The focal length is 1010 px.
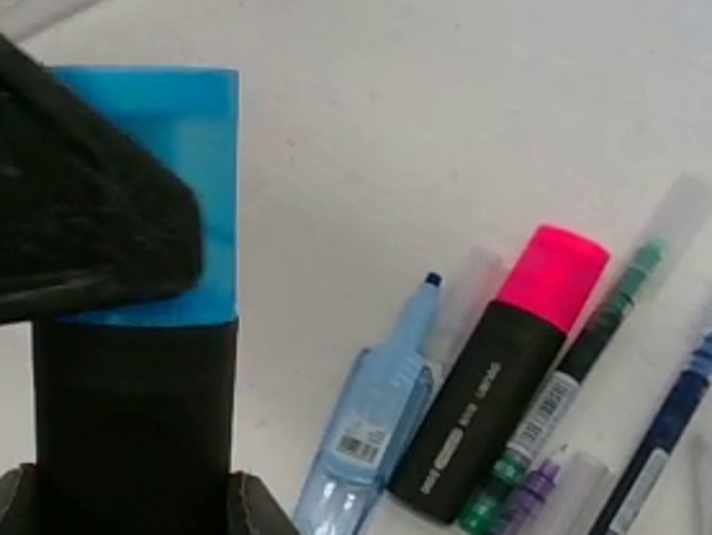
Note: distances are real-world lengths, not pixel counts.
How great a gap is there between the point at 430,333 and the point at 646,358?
0.069m

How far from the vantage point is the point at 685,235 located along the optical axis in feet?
1.191

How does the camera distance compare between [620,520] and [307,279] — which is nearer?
[620,520]

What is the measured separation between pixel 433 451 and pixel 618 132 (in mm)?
137

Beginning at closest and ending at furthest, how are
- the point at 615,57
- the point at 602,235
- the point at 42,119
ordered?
1. the point at 42,119
2. the point at 602,235
3. the point at 615,57

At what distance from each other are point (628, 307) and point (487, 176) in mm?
71

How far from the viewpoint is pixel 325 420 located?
34.8 centimetres

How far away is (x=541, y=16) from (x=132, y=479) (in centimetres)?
32.2

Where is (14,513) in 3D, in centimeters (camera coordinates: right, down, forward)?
(-4.2, 3.0, 11.8)

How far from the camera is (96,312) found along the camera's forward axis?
4.86 inches

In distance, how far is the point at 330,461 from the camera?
0.328m

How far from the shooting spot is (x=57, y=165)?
0.361 feet

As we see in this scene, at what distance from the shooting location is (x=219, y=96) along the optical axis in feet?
0.412

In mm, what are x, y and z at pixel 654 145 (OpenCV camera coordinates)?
(102, -41, 380)

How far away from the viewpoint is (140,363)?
126mm

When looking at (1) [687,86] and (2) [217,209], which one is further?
(1) [687,86]

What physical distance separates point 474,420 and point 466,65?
14.6 centimetres

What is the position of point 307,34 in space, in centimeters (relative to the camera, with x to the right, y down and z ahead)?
(-2.1, -9.3, 42.3)

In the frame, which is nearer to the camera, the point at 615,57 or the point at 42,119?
the point at 42,119

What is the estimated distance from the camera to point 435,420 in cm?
33.3

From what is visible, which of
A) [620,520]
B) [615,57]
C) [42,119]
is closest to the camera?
[42,119]

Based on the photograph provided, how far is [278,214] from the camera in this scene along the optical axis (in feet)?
1.271

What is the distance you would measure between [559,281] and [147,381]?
23.7 centimetres
